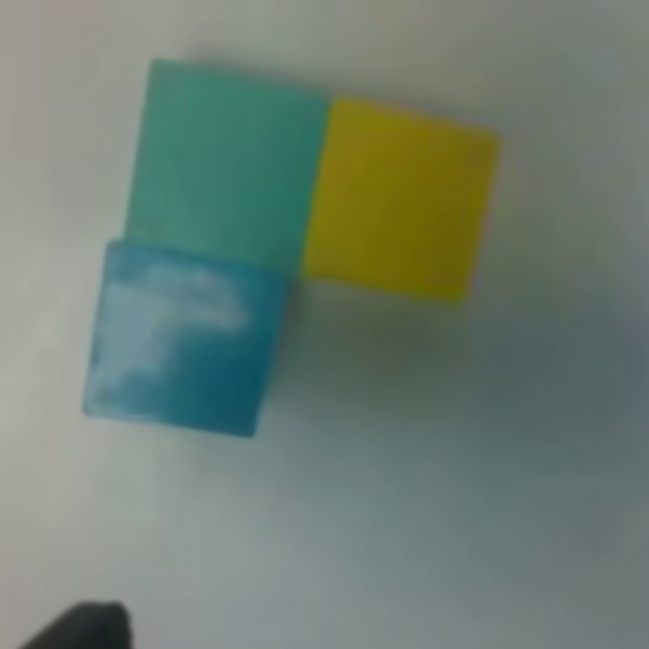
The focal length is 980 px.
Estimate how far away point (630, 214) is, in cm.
28.4
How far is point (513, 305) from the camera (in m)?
0.283
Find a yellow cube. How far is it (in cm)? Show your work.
Pixel: (402, 198)
Edges: (384, 290), (418, 113)
Size in pixels = √((418 - 384)² + (290 - 113)²) = 180 px
Real size ≈ 4.3 cm
Distance from the camera = focal length × real size / size in pixels = 980 × 4.3 / 180 = 23.4 cm
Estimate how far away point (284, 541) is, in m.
0.284
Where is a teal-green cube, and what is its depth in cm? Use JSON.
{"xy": [229, 154], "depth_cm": 23.4}
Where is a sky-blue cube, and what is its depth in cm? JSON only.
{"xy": [185, 337], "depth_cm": 23.5}
